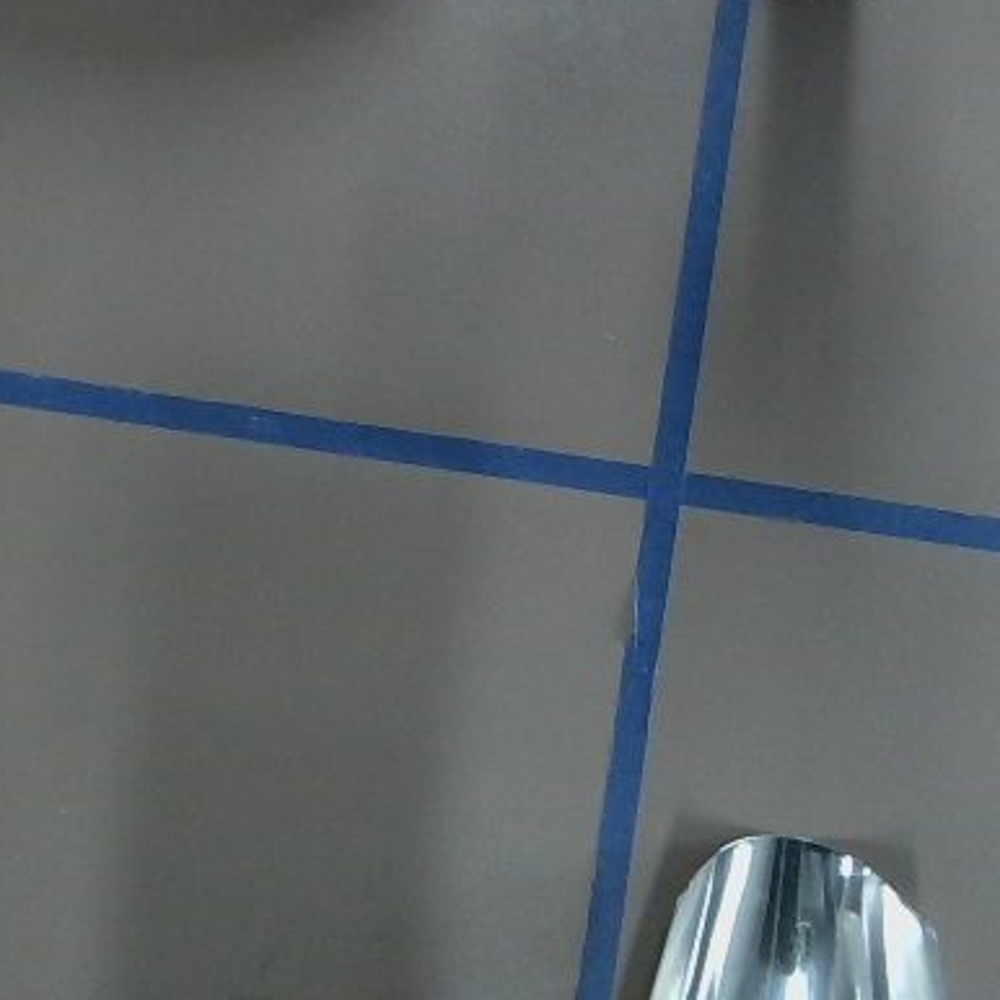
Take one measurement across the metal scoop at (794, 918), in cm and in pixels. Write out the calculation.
Real size ≈ 6.8 cm
Endpoints: (674, 918), (918, 918)
Size in the image = 918 − 674 = 244 px
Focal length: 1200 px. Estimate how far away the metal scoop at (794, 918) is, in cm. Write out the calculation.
Depth = focal length × real size / size in the image = 1200 × 6.8 / 244 = 33.4 cm
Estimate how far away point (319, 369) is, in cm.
36.0
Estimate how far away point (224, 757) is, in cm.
34.8
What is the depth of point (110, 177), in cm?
36.6
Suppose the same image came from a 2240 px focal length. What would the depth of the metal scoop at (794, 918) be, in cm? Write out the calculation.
Depth = focal length × real size / size in the image = 2240 × 6.8 / 244 = 62.4 cm
